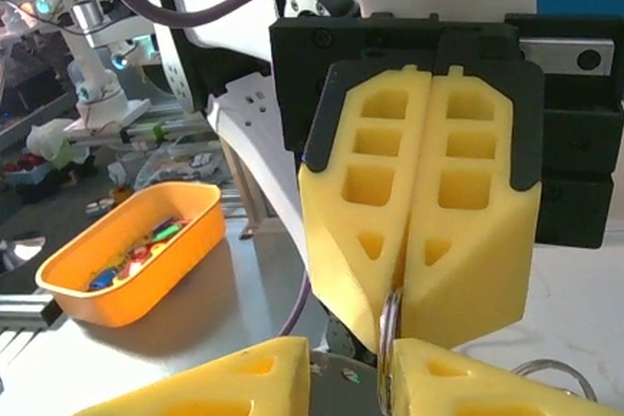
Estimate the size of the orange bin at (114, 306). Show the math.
True size: about 24.7 cm
Opposite edges: (65, 311), (219, 190)
Size in pixels = sqrt((219 - 65)^2 + (311 - 190)^2) = 196 px
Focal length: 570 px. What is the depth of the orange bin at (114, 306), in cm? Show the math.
Distance = focal length * true size / size in pixels = 570 * 24.7 / 196 = 71.8 cm
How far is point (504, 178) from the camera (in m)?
0.114
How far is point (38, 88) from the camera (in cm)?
372.9
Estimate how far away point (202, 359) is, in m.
0.606
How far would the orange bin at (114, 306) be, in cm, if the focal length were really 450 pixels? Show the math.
Distance = focal length * true size / size in pixels = 450 * 24.7 / 196 = 56.7 cm
